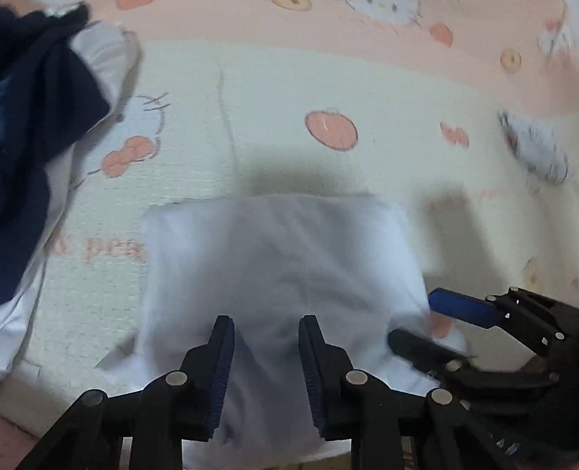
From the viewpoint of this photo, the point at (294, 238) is 6.7 in away.
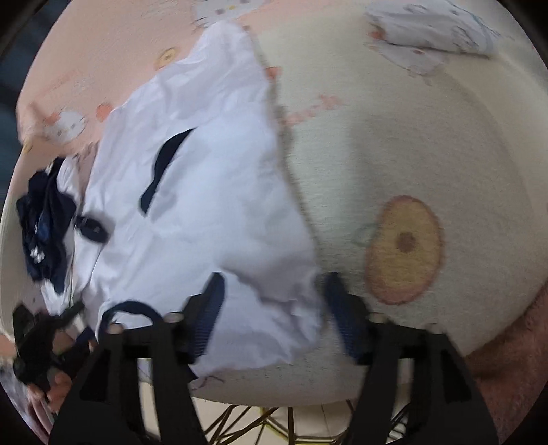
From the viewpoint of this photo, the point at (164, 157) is 6.8 in away.
